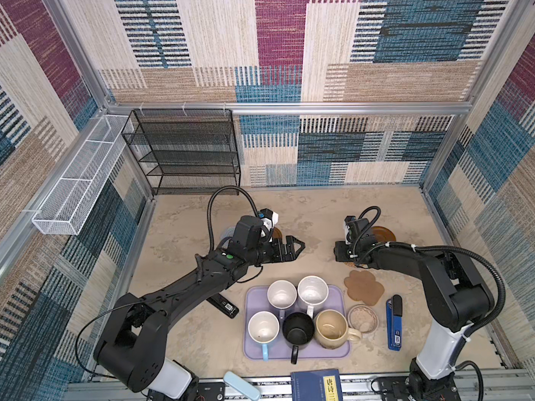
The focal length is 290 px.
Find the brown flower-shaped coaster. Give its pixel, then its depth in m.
(362, 286), 0.934 m
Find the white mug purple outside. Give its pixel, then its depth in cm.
(282, 295), 90.0 cm
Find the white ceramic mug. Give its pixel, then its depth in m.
(313, 291), 0.911 m
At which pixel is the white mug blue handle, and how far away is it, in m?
(263, 327), 0.849 m
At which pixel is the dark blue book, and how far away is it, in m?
(318, 398), 0.737 m
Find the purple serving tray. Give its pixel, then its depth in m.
(256, 298), 0.913 m
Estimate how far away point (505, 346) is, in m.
0.860
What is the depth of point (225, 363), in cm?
80.7
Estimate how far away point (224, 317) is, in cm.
88.4
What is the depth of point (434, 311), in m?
0.537
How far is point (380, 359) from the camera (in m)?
0.808
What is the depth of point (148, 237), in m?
1.085
